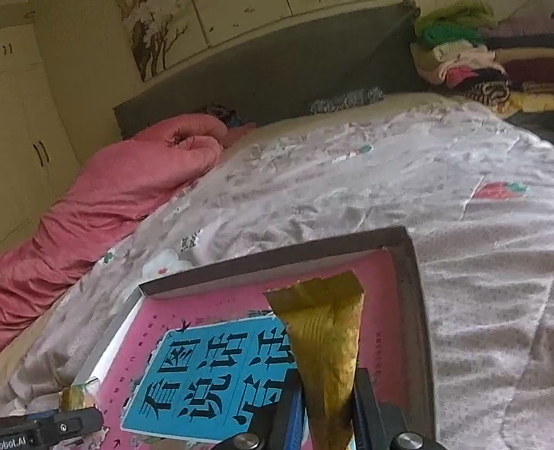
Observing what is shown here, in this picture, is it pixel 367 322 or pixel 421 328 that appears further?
pixel 367 322

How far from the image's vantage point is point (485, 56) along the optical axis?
3.905ft

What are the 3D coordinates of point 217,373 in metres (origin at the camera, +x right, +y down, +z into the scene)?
(-0.047, 0.108, 0.224)

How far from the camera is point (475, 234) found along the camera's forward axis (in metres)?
0.251

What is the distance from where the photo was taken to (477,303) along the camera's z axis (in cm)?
18.6

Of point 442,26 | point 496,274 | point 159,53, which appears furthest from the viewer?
point 159,53

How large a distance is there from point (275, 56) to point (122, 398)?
206.1 cm

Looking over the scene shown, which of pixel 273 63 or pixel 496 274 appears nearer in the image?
pixel 496 274

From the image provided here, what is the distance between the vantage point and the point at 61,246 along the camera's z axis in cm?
66.4

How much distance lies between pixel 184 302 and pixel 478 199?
342 mm

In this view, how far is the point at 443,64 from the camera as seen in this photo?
129.7 centimetres

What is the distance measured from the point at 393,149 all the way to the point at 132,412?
61.4cm

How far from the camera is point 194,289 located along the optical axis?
1.113 feet

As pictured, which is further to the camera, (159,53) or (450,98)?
(159,53)

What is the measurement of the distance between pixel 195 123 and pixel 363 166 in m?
0.936

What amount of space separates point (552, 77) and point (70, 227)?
1965mm

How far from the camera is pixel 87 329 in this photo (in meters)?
0.344

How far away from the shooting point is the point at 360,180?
0.508m

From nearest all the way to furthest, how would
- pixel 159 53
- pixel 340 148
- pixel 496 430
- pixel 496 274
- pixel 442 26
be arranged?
pixel 496 430 < pixel 496 274 < pixel 340 148 < pixel 442 26 < pixel 159 53

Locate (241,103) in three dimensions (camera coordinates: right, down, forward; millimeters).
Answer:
(-250, -796, 2019)

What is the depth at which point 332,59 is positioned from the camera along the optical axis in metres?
1.794

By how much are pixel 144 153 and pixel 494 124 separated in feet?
2.891

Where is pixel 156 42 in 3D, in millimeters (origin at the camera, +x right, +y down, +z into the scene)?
(-961, -1441, 2122)
